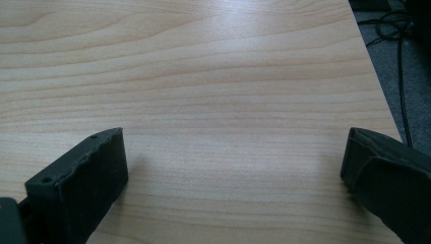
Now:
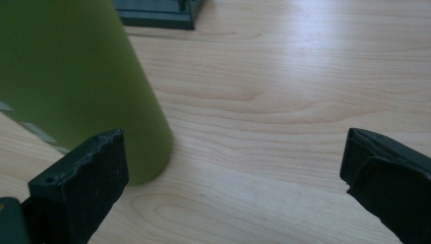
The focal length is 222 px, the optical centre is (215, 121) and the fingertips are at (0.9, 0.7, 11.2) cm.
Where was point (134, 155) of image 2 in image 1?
out of view
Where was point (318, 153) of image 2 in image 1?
[114, 82]
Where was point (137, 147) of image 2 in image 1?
out of view
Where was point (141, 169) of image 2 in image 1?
out of view
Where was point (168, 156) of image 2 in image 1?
out of view
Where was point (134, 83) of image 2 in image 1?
out of view
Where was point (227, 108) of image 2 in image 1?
out of view
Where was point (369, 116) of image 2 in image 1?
[194, 25]
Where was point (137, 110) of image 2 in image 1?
out of view
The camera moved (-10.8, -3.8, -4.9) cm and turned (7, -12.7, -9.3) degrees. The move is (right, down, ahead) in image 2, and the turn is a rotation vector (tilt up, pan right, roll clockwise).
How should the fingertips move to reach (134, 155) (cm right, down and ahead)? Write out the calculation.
Same point in image 1: out of view, so can't triangulate
Estimated depth ≈ 14.3 cm
Right of the camera = (x - centre x) × depth / focal length = (134 - 215) × 14.3 / 222 = -5.2 cm
Down from the camera = (y - centre y) × depth / focal length = (155 - 121) × 14.3 / 222 = 2.2 cm
From the fingertips = (right, down, depth) - fingertips = (-5.2, 2.2, 14.3) - (0.9, 0.7, 11.2) = (-6.1, 1.5, 3.1) cm
Would the fingertips close on that exact spot? no
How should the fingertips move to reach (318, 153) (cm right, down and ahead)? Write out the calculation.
Same point in image 1: (114, 82)
Lens distortion: small
Without the rotation = (114, 82) rotated by (-7, 12.7, 9.3) degrees = (174, 101)
Shift in x = 174 - 318 = -144 px
Pixels from centre = 174 - 215 = -41 px
Depth = (focal length × move right - pixels from centre × move ahead) / shift = (222 × (-10.8) - (-41) × (-4.9)) / (-144) = (-2397.6 - 200.9) / (-144) = -2598.5 / (-144) = 18.0 cm
Right of the camera = (x - centre x) × depth / focal length = (318 - 215) × 18.0 / 222 = 8.4 cm
Down from the camera = (y - centre y) × depth / focal length = (153 - 121) × 18.0 / 222 = 2.6 cm
From the fingertips = (right, down, depth) - fingertips = (8.4, 2.6, 18.0) - (0.9, 0.7, 11.2) = (7.5, 1.9, 6.8) cm
Would the fingertips close on that exact spot? no
